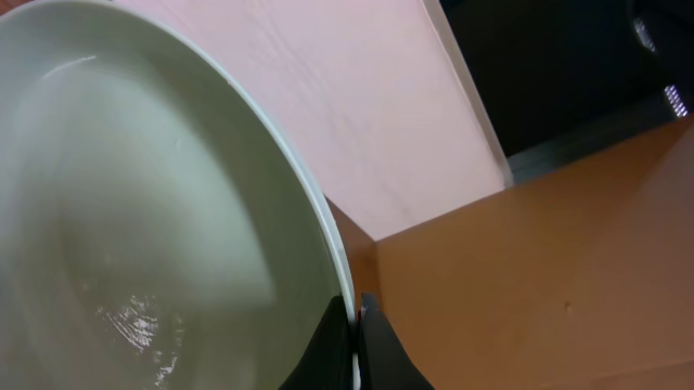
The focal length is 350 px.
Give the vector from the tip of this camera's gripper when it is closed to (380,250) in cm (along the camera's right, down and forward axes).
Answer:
(9.5, 11.6, 83.2)

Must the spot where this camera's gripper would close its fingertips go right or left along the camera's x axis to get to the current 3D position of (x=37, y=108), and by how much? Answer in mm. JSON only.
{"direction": "left", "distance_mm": 121}

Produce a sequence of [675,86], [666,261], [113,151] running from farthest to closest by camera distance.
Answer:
[675,86]
[666,261]
[113,151]

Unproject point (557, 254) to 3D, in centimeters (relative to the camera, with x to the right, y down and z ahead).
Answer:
(41.5, 11.7, 67.7)

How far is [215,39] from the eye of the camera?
0.53m

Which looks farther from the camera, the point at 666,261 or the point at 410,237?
the point at 410,237

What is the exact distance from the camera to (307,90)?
61.9 centimetres

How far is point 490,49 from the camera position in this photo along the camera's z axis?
25.95 inches

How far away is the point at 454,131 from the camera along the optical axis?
71.2 centimetres

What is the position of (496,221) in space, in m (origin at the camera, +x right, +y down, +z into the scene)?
(0.346, 0.064, 0.797)

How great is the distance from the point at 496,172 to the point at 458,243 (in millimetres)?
183

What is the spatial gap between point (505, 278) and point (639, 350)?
0.742ft

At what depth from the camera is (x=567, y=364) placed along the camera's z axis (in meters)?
0.57

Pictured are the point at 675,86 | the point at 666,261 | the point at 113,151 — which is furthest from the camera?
the point at 675,86

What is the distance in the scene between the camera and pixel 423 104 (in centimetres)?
66.3

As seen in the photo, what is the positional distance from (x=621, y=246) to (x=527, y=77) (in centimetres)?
36.2

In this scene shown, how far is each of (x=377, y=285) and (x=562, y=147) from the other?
0.55m

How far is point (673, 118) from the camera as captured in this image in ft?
2.50

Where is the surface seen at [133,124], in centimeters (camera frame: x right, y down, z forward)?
(-8.0, -2.6, 13.3)

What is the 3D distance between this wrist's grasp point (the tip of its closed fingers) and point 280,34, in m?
0.53

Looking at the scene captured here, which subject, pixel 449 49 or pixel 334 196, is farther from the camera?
pixel 334 196

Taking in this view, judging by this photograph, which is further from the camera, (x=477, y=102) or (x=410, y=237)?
(x=410, y=237)

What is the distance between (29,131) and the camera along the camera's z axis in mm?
141

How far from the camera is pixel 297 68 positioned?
58.7 cm

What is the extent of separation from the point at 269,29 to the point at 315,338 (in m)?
0.55

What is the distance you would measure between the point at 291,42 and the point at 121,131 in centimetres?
46.9

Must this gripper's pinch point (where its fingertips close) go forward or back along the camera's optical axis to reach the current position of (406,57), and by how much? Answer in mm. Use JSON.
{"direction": "forward", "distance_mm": 499}
